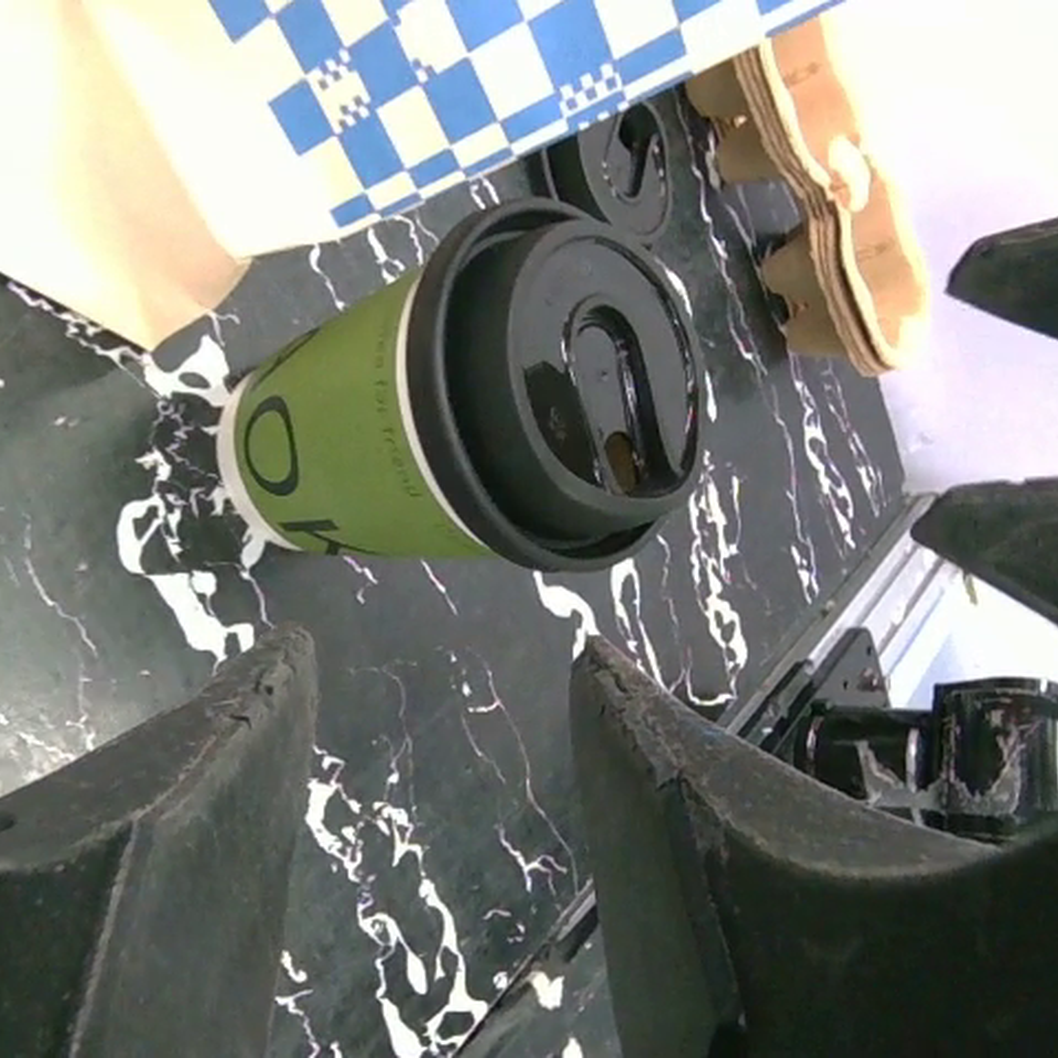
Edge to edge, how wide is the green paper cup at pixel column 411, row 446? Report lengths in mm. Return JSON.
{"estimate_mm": 76}
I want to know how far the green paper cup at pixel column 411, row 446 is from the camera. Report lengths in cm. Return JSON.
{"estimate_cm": 20.6}
